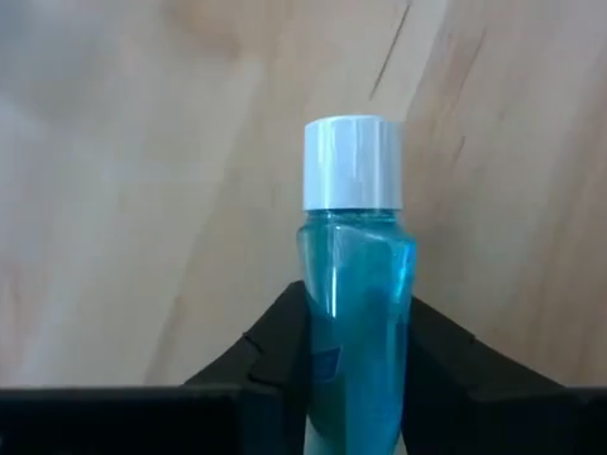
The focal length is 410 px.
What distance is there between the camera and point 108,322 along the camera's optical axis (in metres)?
0.132

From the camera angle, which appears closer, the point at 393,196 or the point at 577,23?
the point at 393,196

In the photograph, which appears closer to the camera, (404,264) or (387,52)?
(404,264)

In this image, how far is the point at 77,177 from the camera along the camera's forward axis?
0.139 m

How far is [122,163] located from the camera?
137 millimetres

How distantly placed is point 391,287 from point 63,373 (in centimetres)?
11.5

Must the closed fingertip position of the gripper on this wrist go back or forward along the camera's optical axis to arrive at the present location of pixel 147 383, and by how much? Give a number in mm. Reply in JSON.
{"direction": "forward", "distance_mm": 19}

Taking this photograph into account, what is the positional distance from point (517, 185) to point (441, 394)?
0.074m

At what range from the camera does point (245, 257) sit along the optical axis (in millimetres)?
126

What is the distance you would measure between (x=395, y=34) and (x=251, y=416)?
120 millimetres

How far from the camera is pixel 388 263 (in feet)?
0.268

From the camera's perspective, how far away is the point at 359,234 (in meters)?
0.082

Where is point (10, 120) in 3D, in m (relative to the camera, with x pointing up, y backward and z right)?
(0.038, -0.146, -0.104)

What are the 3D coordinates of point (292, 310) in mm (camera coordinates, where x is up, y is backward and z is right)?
(-18, -89, -2)

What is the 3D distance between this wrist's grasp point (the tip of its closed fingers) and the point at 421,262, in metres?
0.026

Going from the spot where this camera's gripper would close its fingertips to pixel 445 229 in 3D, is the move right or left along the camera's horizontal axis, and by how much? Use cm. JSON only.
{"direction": "right", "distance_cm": 3.0}

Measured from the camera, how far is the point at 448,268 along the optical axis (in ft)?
0.381

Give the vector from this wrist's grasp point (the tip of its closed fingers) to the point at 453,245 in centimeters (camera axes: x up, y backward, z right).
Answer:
(1.5, -0.7, 3.1)

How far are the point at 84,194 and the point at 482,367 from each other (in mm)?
131

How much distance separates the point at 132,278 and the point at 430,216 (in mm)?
95

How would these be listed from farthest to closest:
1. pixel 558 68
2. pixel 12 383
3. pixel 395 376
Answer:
pixel 12 383 > pixel 558 68 > pixel 395 376

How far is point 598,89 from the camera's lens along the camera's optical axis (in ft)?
0.373

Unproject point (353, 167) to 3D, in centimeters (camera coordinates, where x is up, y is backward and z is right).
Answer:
(1.3, -8.6, 1.0)

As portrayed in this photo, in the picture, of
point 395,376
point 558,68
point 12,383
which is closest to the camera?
point 395,376

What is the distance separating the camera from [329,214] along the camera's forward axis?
87 mm

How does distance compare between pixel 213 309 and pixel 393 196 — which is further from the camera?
pixel 213 309
